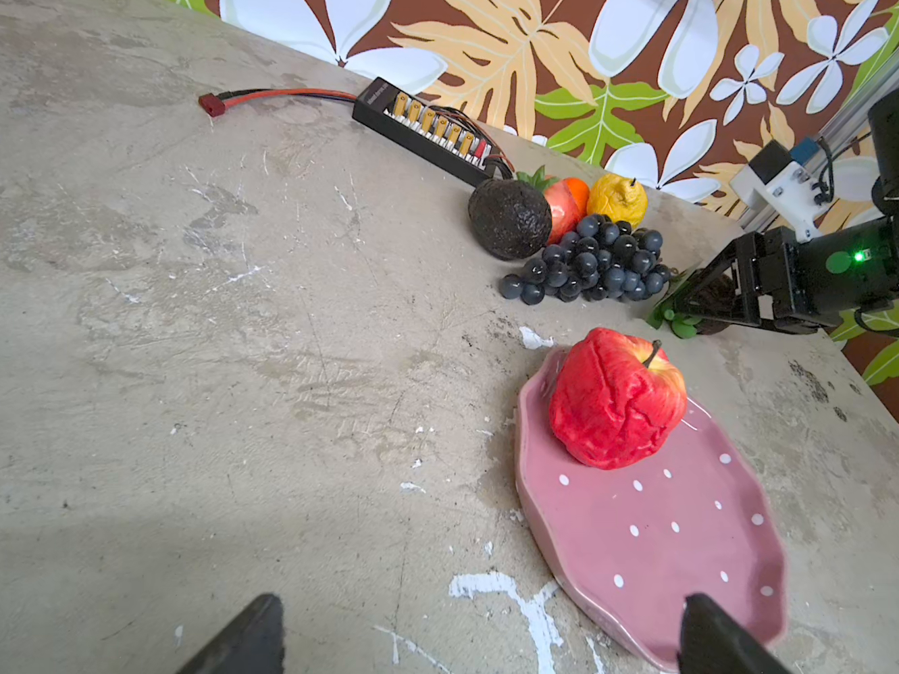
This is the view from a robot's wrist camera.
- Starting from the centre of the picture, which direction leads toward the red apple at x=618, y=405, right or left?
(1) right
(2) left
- 1
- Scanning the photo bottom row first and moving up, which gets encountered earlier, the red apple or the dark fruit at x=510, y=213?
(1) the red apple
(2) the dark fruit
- 1
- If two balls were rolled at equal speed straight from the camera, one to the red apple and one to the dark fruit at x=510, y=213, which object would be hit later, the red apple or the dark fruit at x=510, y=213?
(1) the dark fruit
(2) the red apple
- 1
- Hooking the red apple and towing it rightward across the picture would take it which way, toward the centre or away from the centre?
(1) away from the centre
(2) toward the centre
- 1
